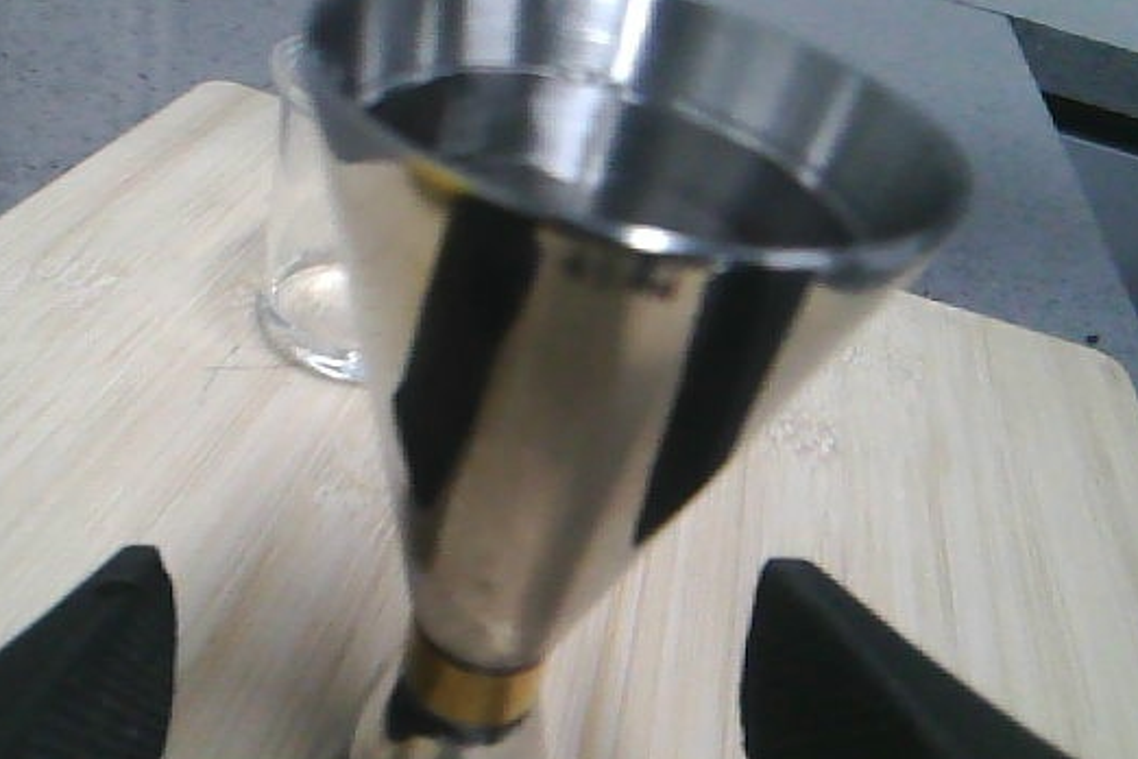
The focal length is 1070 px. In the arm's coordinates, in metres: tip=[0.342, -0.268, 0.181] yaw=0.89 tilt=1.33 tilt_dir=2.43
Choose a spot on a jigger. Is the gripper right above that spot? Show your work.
Jigger: pixel (589, 332)
Going straight down, the gripper lands at: (433, 752)
Offset right in the picture ≈ -0.001 m
Offset up in the picture ≈ -0.020 m, after correcting for the viewing angle (in raw pixels, the point is above the landing spot)
Picture right, in the arm's axes = (cos(yaw), sin(yaw)) = (cos(0.89), sin(0.89)) = (0.629, 0.777)
Picture up, in the arm's axes = (-sin(yaw), cos(yaw)) = (-0.777, 0.629)
Move = offset right · picture right + offset up · picture up = -0.001 · (0.629, 0.777) + (-0.020) · (-0.777, 0.629) = (0.015, -0.013) m
Goal = tip + move = (0.342, -0.268) + (0.015, -0.013) = (0.357, -0.281) m
Distance to move = √(0.015² + (-0.013)²) = 0.01985 m
Lined up (within 0.02 m)? 0.01985 < 0.02, so yes
